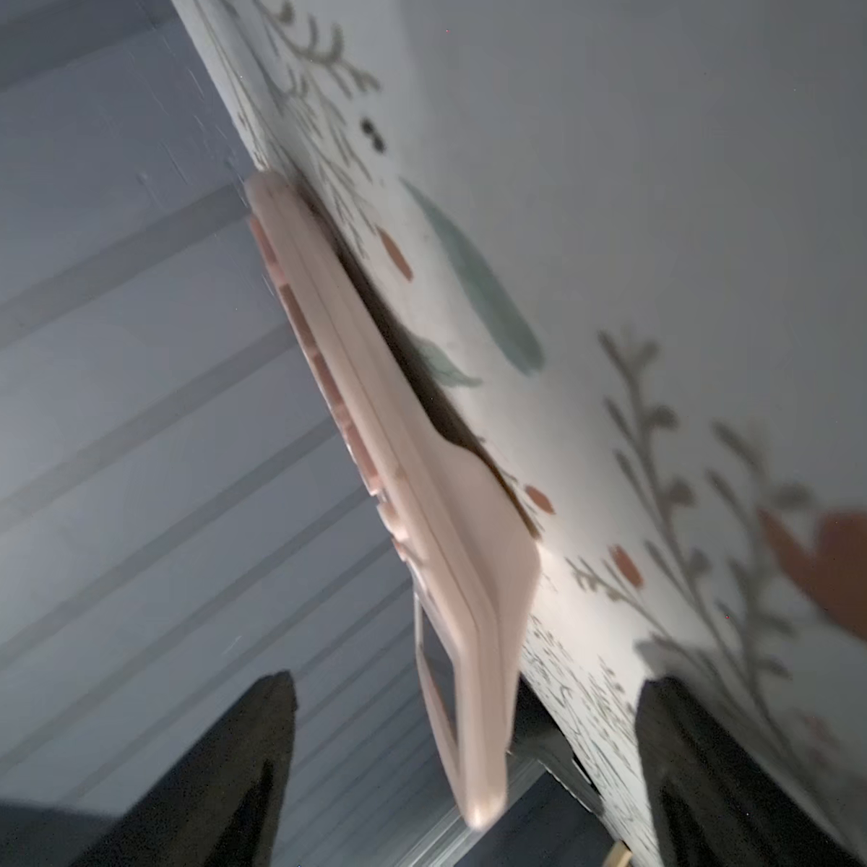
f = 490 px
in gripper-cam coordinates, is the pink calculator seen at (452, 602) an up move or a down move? Up
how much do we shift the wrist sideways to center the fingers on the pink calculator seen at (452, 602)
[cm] Left 0.5 cm
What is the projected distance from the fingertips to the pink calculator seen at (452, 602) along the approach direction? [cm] About 1.1 cm
